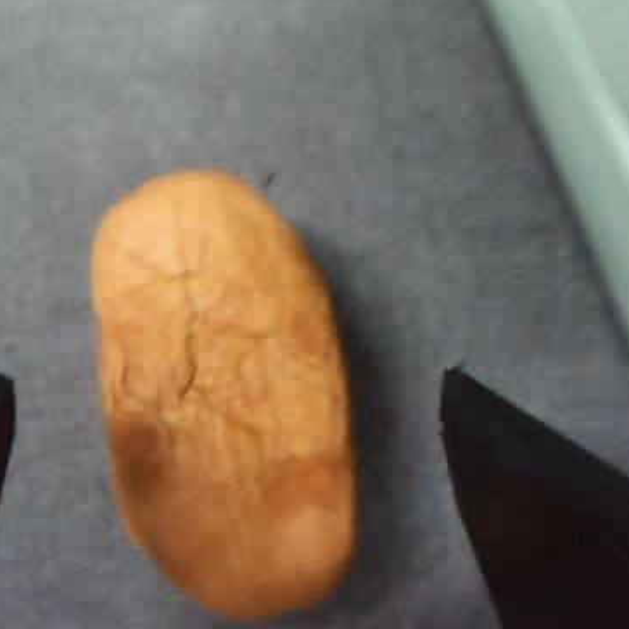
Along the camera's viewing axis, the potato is 14 cm out.
